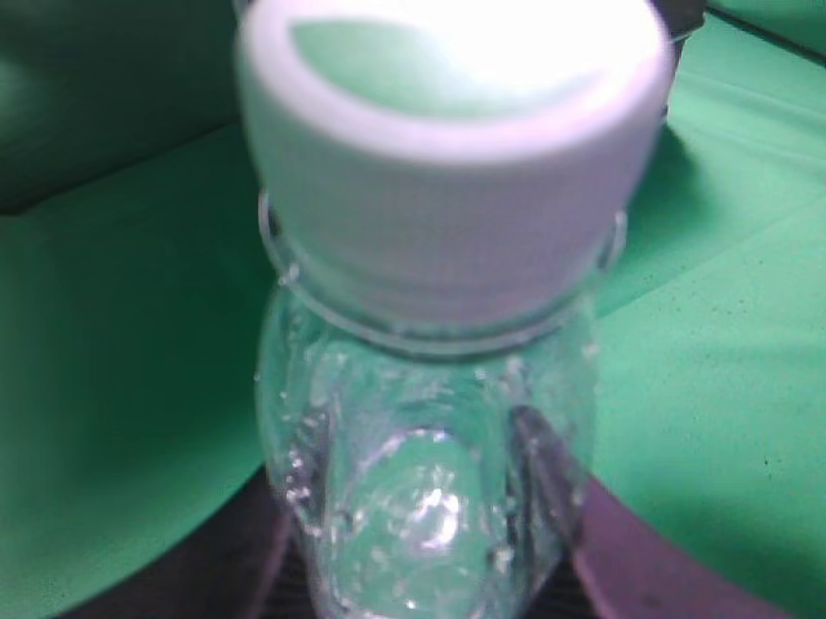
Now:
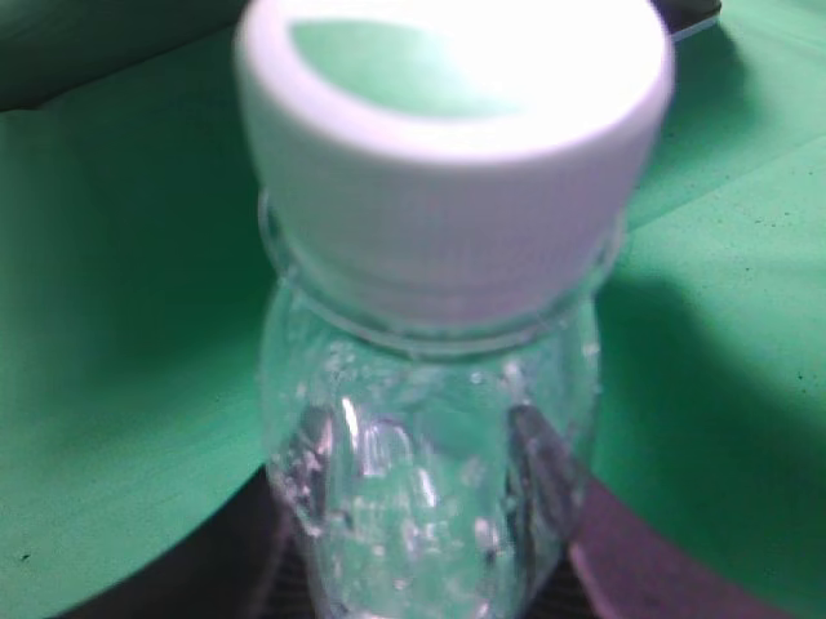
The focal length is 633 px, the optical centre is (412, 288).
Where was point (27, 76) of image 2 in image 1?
[13, 183]
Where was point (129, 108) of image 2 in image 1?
[112, 211]
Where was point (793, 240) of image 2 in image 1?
[749, 327]
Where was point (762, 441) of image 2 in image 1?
[733, 529]
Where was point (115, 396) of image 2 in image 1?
[87, 502]
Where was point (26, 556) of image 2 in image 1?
out of view
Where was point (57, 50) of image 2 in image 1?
[44, 159]
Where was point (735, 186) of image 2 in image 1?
[691, 276]
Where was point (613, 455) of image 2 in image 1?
hidden
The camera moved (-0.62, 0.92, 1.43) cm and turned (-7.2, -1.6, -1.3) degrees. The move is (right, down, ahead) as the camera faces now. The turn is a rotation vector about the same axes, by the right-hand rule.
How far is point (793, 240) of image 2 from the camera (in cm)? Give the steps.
In image 1: (749, 327)
Lens distortion: small
With the camera's turn undone = (749, 327) rotated by (7.2, 1.6, 1.3) degrees = (772, 255)
Shift in x = 772 − 793 = -21 px
Pixels from centre = 772 − 412 = 360 px
Depth = (focal length × move right − pixels from centre × move ahead) / shift = (633 × (-0.62) − 360 × 1.43) / (-21) = (-392.46 − 514.8) / (-21) = -907.26 / (-21) = 43.2 cm
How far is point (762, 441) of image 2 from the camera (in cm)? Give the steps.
In image 1: (733, 529)
Lens distortion: small
With the camera's turn undone = (733, 529) rotated by (7.2, 1.6, 1.3) degrees = (738, 451)
Shift in x = 738 − 762 = -24 px
Pixels from centre = 738 − 412 = 326 px
Depth = (focal length × move right − pixels from centre × move ahead) / shift = (633 × (-0.62) − 326 × 1.43) / (-24) = (-392.46 − 466.18) / (-24) = -858.64 / (-24) = 35.8 cm
